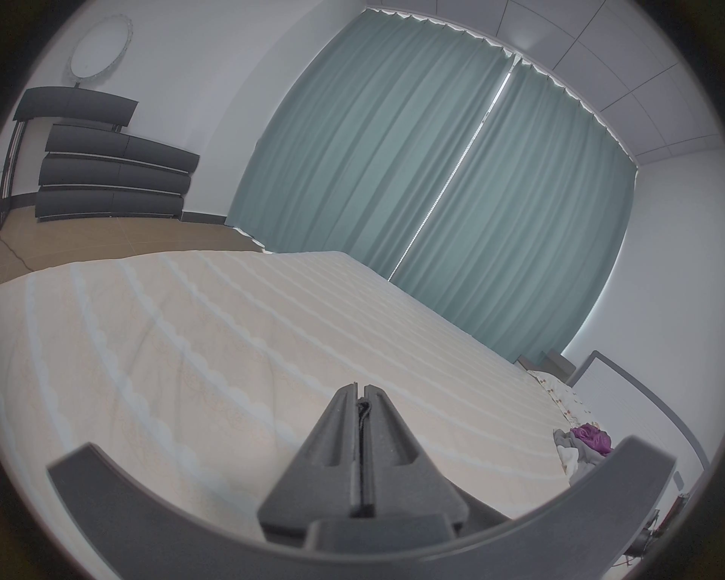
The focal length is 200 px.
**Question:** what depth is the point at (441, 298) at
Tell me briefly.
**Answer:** The z-distance from the camera to the point at (441, 298) is 4.4 ft.

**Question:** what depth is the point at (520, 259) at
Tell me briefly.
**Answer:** The z-distance from the camera to the point at (520, 259) is 3.8 ft.

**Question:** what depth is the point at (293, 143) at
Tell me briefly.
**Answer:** The z-distance from the camera to the point at (293, 143) is 4.4 ft.

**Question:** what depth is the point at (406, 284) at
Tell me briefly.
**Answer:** The z-distance from the camera to the point at (406, 284) is 4.5 ft.

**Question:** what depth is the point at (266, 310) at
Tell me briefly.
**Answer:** The z-distance from the camera to the point at (266, 310) is 1.0 ft.

